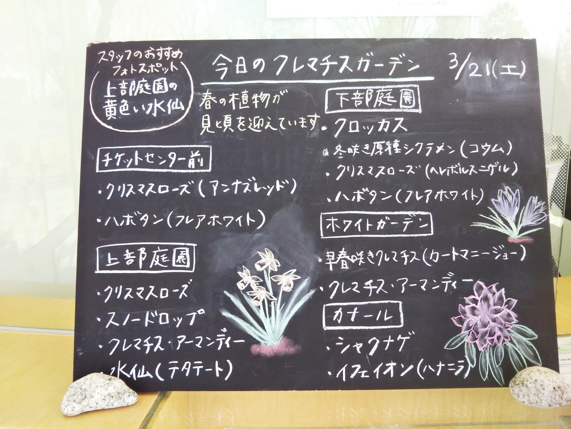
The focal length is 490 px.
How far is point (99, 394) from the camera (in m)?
0.568
